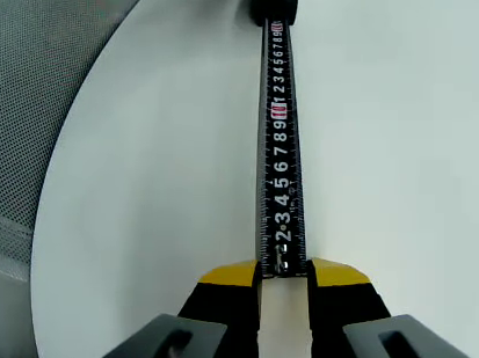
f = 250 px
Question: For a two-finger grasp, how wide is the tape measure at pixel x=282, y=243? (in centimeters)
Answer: about 2.3 cm

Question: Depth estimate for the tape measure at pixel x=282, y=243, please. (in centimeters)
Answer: about 11.5 cm

